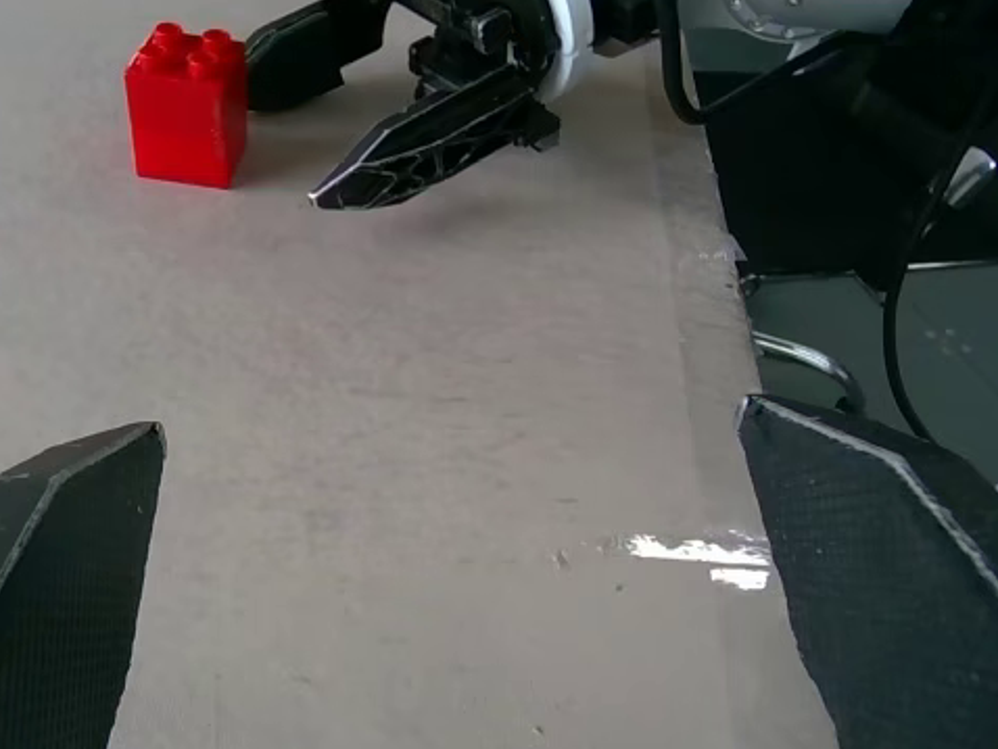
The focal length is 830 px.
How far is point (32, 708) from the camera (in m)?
0.067
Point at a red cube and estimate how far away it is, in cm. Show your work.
Pixel: (184, 78)
Edges: (185, 34), (185, 182)
Span in the image = 182 - 34 = 148 px
Actual span ≈ 4.8 cm
Depth = focal length * actual span / span in the image = 830 * 4.8 / 148 = 26.9 cm
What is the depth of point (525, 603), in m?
0.186
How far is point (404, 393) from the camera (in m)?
0.229
